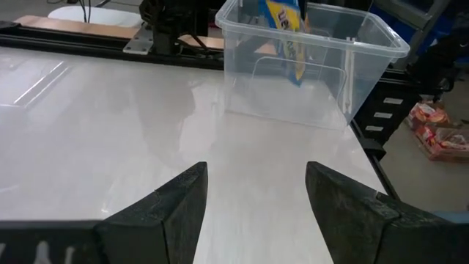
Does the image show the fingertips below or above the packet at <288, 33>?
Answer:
below
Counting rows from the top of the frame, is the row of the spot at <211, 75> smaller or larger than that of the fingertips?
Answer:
smaller
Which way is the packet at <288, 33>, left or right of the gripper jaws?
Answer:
right
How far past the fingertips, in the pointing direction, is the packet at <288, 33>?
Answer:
0.225 metres
